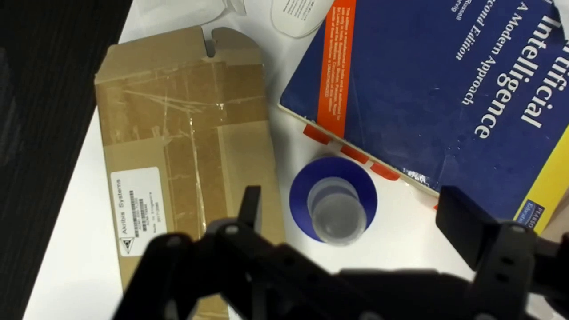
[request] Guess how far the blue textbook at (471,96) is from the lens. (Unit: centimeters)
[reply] roughly 27.1 centimeters
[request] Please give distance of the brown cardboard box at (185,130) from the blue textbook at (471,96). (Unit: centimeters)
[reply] roughly 24.0 centimeters
